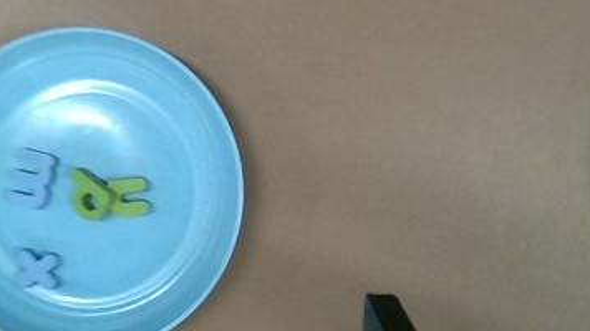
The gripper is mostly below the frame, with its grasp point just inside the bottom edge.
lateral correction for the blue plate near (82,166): left: 7.4 centimetres
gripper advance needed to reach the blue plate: 24.2 centimetres
